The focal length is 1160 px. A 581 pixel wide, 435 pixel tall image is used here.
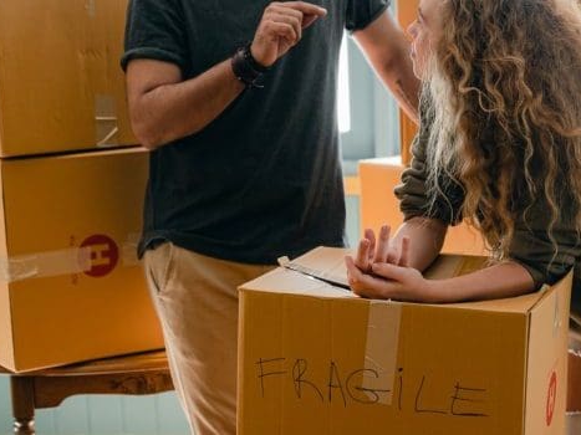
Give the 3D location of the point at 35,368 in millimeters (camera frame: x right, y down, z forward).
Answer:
(-432, 257, 2002)

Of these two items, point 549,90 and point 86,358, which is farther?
point 86,358

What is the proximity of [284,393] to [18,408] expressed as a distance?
89 centimetres

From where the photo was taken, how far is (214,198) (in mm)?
1816

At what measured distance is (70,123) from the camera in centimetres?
201

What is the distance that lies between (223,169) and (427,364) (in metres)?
0.69

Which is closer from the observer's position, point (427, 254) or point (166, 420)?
point (427, 254)

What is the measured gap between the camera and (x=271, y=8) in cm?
164

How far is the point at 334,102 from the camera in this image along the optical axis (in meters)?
1.94

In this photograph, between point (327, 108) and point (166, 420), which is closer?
point (327, 108)

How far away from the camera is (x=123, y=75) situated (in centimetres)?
207

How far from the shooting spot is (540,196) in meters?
1.36

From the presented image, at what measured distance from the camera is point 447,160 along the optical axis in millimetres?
1473

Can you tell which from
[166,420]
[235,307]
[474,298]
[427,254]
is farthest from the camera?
[166,420]

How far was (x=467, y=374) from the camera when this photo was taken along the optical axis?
3.93 ft

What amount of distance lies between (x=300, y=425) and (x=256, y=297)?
0.15m

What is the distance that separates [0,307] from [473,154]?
3.14 ft

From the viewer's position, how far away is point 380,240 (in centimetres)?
132

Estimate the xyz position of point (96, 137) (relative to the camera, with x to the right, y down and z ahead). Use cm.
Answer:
(-34, -14, 204)

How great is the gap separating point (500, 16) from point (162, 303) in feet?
2.49

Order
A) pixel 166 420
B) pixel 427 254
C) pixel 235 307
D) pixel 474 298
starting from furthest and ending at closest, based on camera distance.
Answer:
pixel 166 420 > pixel 235 307 > pixel 427 254 > pixel 474 298

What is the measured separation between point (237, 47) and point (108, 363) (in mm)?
626

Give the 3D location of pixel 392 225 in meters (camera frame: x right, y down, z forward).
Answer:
(0.20, 0.02, 2.28)
